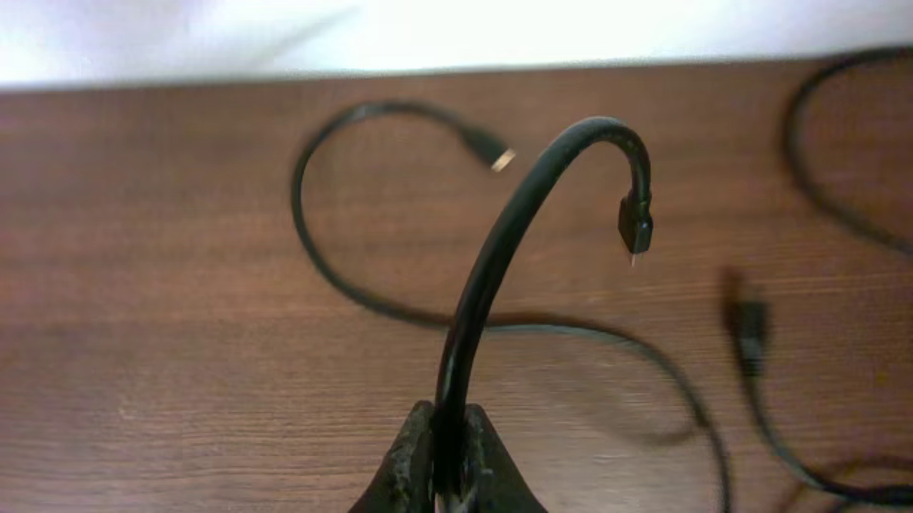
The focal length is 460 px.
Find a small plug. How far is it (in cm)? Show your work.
Position in the image: (490, 148)
Opposite edges: (466, 128), (507, 164)
Apparent span = √((507 - 466)² + (164 - 128)²) = 55 px
Physical span ≈ 3.4 cm
Distance = focal length × physical span / apparent span = 460 × 3.4 / 55 = 28.4 cm
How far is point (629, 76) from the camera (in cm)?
29.2
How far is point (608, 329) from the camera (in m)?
0.271
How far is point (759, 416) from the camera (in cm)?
26.4
